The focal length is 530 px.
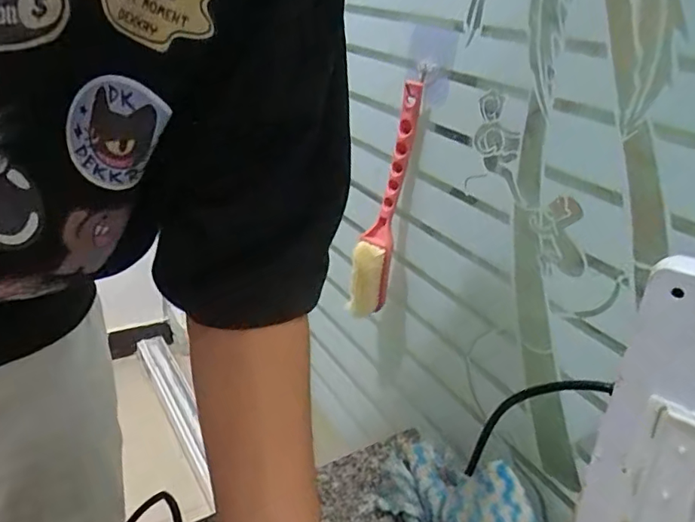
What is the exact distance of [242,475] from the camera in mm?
248

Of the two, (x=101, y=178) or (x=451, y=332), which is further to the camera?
(x=451, y=332)

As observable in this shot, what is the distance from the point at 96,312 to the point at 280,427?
1.110 ft

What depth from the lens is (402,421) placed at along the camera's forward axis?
1.775ft

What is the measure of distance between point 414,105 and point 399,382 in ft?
0.885

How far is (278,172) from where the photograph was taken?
0.977 ft

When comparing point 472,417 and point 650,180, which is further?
point 472,417

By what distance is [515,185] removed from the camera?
0.374 metres

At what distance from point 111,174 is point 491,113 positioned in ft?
0.851

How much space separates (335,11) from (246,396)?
0.657 ft

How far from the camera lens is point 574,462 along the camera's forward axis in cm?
36.9

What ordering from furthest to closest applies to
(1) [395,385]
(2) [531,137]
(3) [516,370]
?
(1) [395,385], (3) [516,370], (2) [531,137]

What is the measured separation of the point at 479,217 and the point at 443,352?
0.133 metres

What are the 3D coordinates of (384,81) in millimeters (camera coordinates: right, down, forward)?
(32, -156, 461)

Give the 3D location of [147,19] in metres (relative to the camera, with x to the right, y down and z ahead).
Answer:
(-0.088, -0.106, 0.232)

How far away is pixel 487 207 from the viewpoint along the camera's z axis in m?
0.402

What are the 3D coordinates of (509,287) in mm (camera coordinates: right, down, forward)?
(121, 19, 395)

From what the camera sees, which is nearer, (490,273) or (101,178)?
(101,178)

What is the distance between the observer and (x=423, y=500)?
0.369 metres

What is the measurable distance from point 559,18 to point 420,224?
0.642ft

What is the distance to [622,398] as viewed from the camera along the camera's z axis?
279 millimetres

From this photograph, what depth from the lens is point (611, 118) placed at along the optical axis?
30.8 cm

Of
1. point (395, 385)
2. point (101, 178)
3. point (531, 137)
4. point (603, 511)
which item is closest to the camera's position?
point (101, 178)
